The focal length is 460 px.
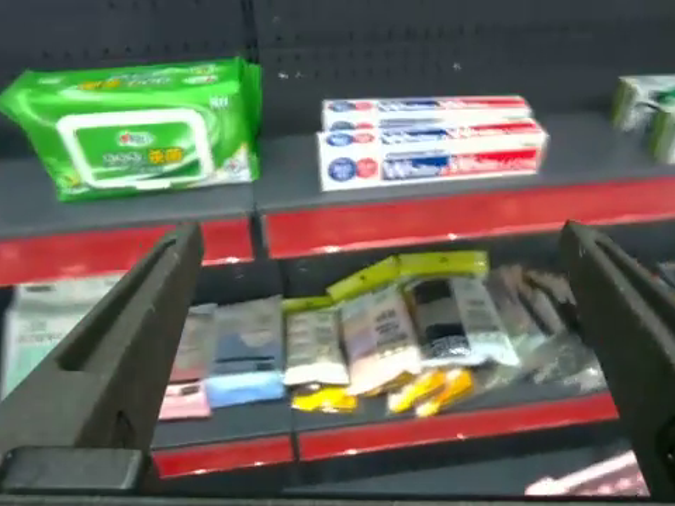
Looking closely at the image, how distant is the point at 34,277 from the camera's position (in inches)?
15.87

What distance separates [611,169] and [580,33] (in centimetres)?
29.4

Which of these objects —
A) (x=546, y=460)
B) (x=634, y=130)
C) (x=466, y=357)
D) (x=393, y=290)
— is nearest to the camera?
(x=634, y=130)

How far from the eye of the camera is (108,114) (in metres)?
0.37

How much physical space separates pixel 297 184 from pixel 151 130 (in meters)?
0.13

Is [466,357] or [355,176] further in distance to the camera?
[466,357]

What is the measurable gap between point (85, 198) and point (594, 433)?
1.07 meters

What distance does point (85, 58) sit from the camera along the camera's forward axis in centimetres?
56.9

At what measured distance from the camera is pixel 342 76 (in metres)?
0.61

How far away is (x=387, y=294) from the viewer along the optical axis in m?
0.77

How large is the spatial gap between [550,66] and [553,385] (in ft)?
1.51

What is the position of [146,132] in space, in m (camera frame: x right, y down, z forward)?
(-0.155, -0.097, 0.381)

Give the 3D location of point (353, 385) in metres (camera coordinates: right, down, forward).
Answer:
(0.024, 0.195, 0.681)

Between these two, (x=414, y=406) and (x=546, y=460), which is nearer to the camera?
(x=414, y=406)

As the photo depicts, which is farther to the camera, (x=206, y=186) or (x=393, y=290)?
(x=393, y=290)

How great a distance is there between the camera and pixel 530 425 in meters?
0.69

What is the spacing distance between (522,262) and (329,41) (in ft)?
1.73

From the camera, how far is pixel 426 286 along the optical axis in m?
0.75

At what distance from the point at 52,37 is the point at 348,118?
394mm

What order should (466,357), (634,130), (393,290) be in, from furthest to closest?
(393,290)
(466,357)
(634,130)

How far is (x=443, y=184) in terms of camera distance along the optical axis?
41.6 centimetres

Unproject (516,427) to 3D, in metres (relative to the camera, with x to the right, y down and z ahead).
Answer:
(0.265, 0.259, 0.683)

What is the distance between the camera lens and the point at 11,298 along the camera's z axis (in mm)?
785
